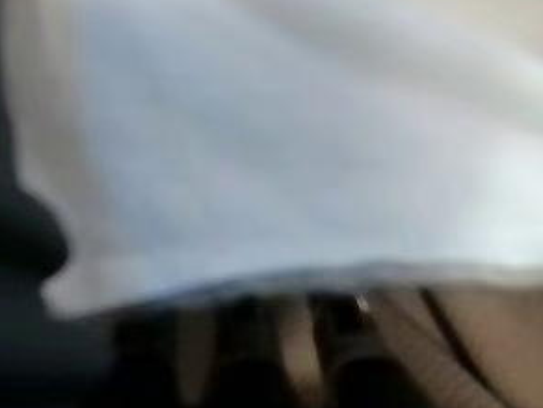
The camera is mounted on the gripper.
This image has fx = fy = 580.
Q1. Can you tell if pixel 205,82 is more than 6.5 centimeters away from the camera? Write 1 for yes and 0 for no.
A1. 1

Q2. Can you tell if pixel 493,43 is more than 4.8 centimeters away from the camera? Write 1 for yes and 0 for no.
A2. 1

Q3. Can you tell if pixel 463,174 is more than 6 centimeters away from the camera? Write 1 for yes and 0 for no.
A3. 1

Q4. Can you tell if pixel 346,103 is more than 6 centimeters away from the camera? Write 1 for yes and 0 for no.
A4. 1

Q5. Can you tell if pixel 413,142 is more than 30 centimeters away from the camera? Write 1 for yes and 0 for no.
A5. 0

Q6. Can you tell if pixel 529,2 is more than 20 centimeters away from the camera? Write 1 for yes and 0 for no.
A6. 0

